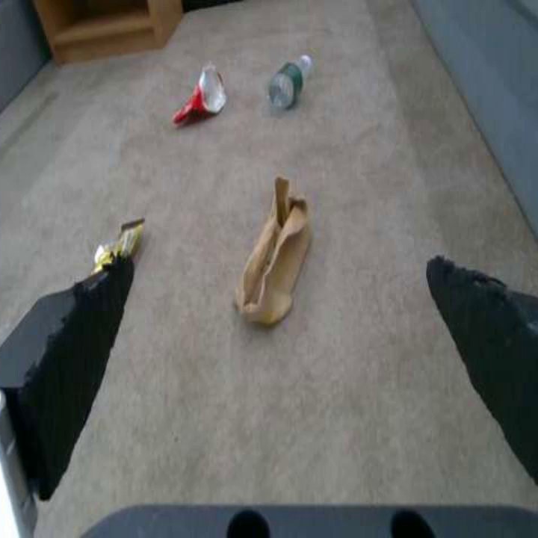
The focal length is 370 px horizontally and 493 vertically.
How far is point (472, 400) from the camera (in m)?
0.368
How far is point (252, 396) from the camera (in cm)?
40.9
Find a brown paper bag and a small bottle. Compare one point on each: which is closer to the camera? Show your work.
Brown paper bag: pixel (264, 294), depth ≈ 43.1 cm
Small bottle: pixel (286, 84), depth ≈ 77.1 cm
Depths: 43.1 < 77.1
Answer: brown paper bag
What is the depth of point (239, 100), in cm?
88.0
